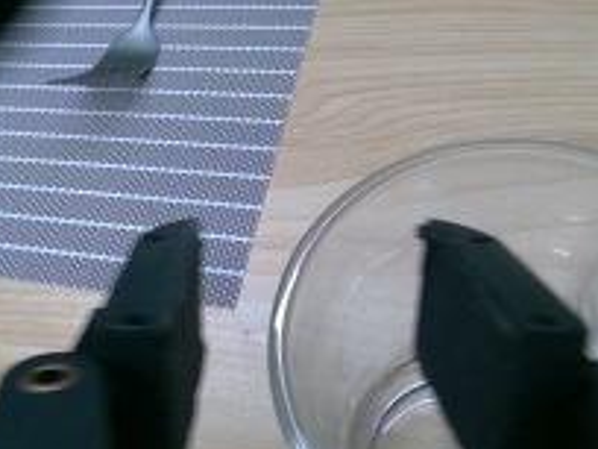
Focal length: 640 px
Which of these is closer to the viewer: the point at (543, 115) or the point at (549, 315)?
The point at (549, 315)
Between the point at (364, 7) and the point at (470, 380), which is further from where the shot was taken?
The point at (364, 7)
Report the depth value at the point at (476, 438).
8.5cm
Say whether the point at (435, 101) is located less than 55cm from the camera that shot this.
Yes
